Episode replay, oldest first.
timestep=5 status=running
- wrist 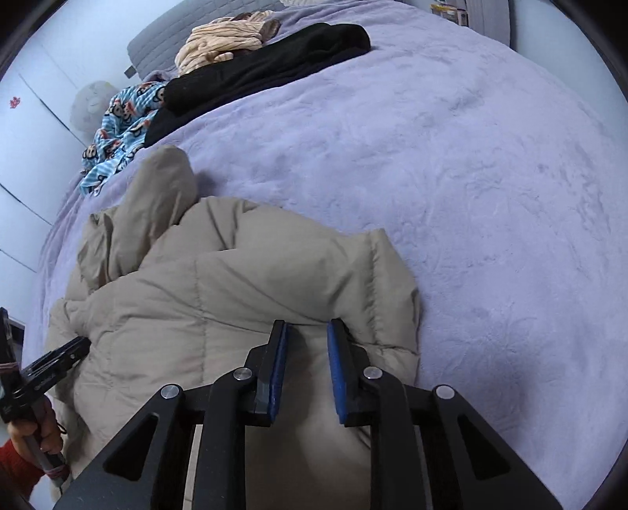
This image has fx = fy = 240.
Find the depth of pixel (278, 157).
Approximately 21.8cm

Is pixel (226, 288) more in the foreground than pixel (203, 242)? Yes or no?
Yes

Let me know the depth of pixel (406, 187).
Approximately 15.3cm

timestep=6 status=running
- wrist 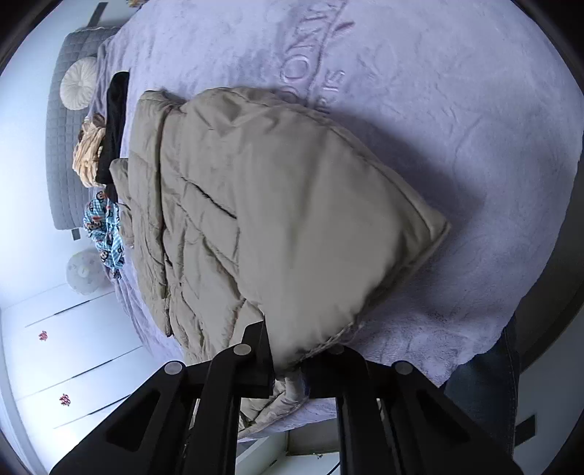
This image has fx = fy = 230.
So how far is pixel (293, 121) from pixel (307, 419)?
Approximately 27.6cm

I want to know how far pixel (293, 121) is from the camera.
Approximately 8.7cm

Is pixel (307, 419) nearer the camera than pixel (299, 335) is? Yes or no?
No

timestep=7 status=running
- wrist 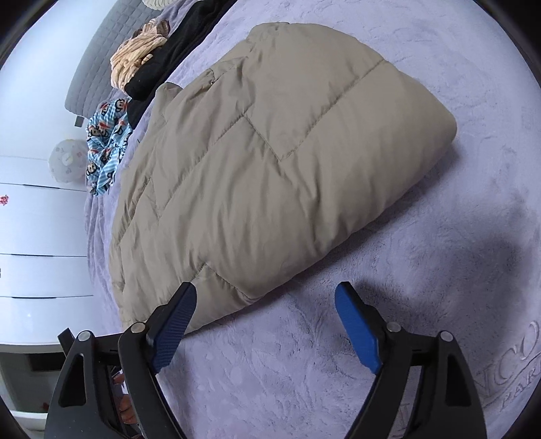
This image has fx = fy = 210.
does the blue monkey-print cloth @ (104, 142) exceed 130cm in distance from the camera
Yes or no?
No

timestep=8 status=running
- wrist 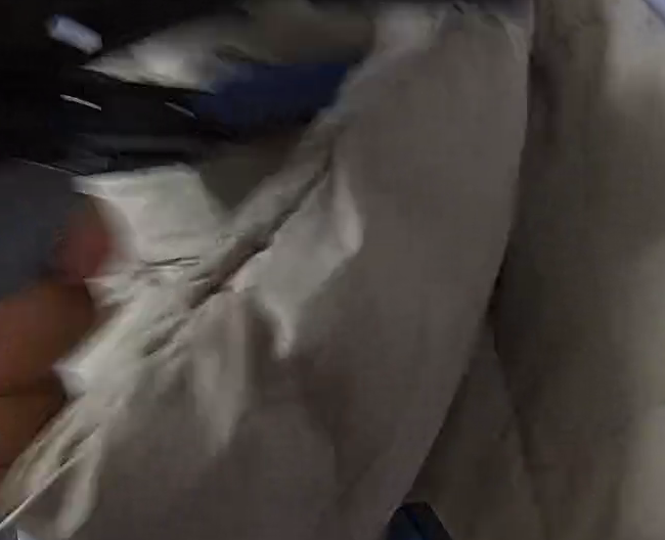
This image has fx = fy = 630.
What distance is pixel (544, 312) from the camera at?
Approximately 18.7cm

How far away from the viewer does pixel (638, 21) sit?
Approximately 19.7cm

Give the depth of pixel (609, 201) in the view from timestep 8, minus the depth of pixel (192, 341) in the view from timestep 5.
7.0cm

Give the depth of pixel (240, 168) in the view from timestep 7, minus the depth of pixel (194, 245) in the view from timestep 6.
-7.5cm

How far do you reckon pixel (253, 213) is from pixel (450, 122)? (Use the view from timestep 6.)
Approximately 10.0cm

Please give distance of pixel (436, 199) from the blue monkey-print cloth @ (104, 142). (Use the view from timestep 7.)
Approximately 98.6cm

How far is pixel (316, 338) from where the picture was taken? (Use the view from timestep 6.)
Approximately 7.2cm

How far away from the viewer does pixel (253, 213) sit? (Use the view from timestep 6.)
Approximately 9.3cm

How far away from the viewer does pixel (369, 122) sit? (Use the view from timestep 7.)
Approximately 8.2cm

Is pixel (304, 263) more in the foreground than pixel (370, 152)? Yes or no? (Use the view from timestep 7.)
No

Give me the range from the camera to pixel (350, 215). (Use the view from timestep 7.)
Approximately 10.1cm

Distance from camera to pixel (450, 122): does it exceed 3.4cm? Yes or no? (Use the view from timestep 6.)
Yes

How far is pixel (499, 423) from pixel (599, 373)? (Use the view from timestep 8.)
Approximately 3.5cm

